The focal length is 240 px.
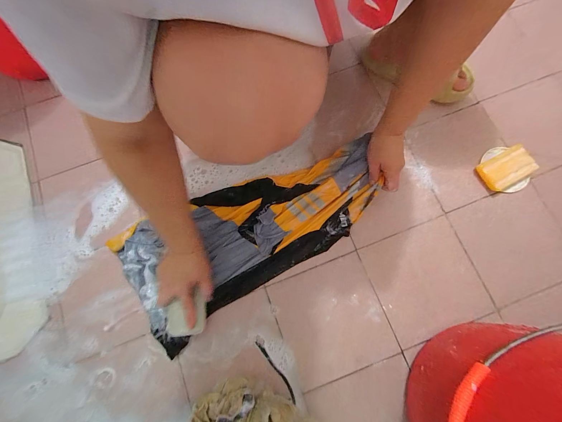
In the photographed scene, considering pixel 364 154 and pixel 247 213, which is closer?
pixel 364 154

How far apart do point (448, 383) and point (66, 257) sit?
721mm

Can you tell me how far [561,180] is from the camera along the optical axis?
50.5cm

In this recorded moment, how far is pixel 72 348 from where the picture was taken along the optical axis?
0.462m

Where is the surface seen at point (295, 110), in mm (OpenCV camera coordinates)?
(14, -96, 227)

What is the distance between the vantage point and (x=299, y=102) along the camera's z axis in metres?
0.227

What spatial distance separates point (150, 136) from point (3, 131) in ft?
1.874

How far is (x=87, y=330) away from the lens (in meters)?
0.461

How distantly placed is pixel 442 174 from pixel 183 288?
572 mm

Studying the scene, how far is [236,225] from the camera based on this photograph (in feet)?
1.647

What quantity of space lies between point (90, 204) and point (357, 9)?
606 millimetres

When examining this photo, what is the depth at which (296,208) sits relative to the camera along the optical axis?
0.489m

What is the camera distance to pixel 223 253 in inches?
19.24

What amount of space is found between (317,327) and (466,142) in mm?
516

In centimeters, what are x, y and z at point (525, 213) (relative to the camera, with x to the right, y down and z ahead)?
(51.1, 0.6, 49.6)

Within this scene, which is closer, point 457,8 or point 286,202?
point 457,8

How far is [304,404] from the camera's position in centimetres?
43.0

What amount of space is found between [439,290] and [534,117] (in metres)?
0.457

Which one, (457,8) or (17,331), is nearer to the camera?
(457,8)

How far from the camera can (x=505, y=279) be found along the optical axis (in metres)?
0.466

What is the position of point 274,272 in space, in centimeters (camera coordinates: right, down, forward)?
(-1.4, 12.5, 48.7)
